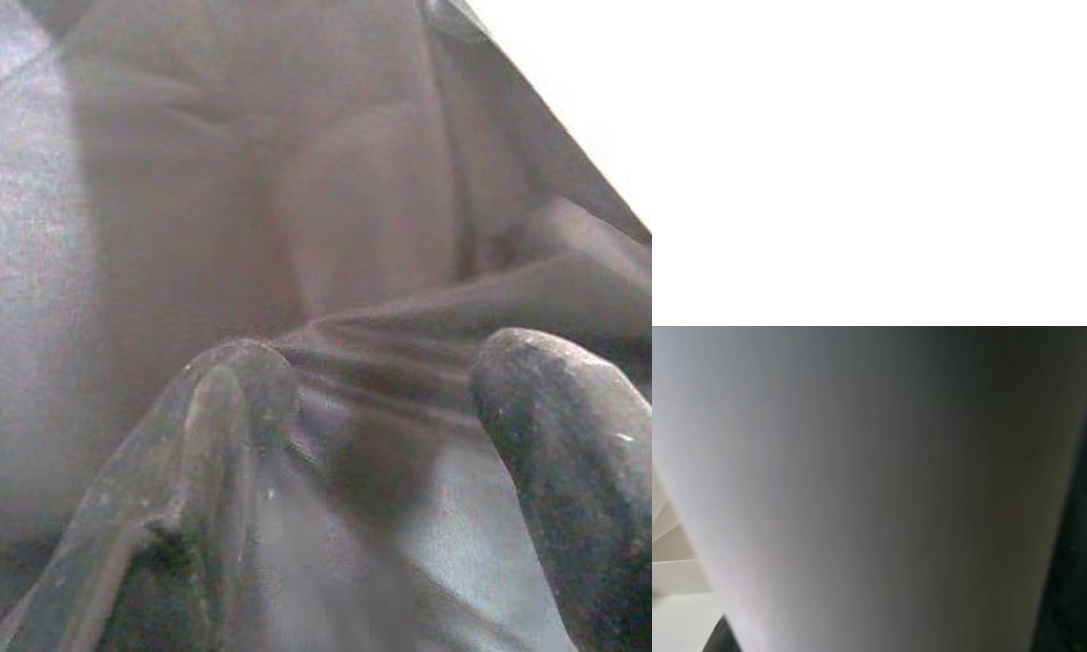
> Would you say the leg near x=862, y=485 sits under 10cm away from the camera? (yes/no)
yes
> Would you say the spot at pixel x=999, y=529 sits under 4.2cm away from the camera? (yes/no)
no
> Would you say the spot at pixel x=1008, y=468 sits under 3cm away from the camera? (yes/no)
no
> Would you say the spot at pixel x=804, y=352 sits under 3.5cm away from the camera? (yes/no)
no
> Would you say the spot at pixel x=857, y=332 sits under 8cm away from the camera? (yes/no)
yes
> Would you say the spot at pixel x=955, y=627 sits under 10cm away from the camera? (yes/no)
yes
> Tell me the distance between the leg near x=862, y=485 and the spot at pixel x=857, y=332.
about 2.0cm
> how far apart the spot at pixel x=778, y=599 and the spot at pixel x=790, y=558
about 0.9cm
